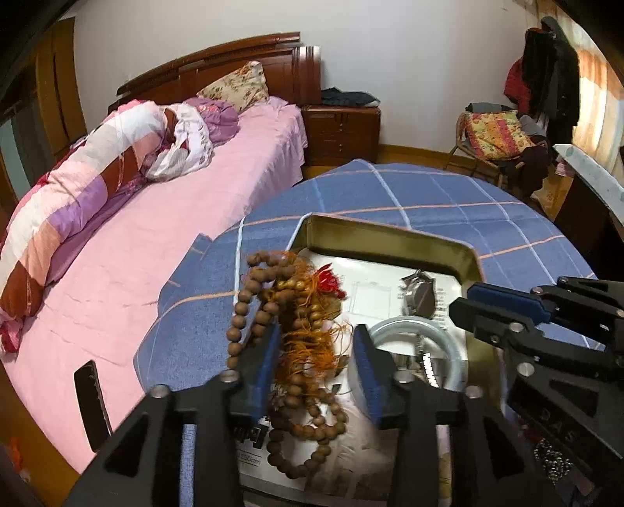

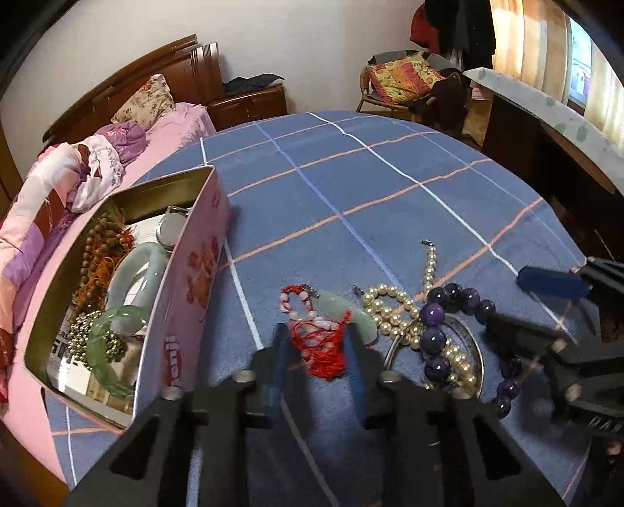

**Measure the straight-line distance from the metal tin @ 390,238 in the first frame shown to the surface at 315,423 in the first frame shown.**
15.1 cm

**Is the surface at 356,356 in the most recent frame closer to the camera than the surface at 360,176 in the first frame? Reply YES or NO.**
YES

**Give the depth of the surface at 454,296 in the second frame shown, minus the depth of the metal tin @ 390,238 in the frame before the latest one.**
-7.0 cm

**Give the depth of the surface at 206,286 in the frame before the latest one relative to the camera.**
19.5 cm

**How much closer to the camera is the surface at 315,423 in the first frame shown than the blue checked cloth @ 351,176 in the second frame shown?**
10.3 cm

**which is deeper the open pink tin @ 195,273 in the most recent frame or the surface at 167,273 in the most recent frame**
the open pink tin @ 195,273 in the most recent frame

